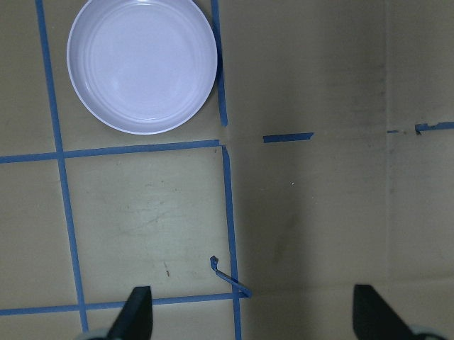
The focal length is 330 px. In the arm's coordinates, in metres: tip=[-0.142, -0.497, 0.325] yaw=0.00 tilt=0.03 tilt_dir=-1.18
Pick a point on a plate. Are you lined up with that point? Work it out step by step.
Plate: at (142, 56)
Going straight down, the gripper lands at: (234, 179)
Offset right in the picture ≈ -0.126 m
Offset up in the picture ≈ 0.175 m
Picture right, in the arm's axes = (cos(yaw), sin(yaw)) = (cos(0.00), sin(0.00)) = (1.000, 0.000)
Picture up, in the arm's axes = (-sin(yaw), cos(yaw)) = (0.000, 1.000)
Move = offset right * picture right + offset up * picture up = -0.126 * (1.000, 0.000) + 0.175 * (0.000, 1.000) = (-0.126, 0.175) m
Goal = tip + move = (-0.142, -0.497) + (-0.126, 0.175) = (-0.268, -0.322) m
Length of the move = sqrt((-0.126)^2 + 0.175^2) = 0.216 m
Lined up (within 0.02 m)? 0.216 >= 0.02, so no
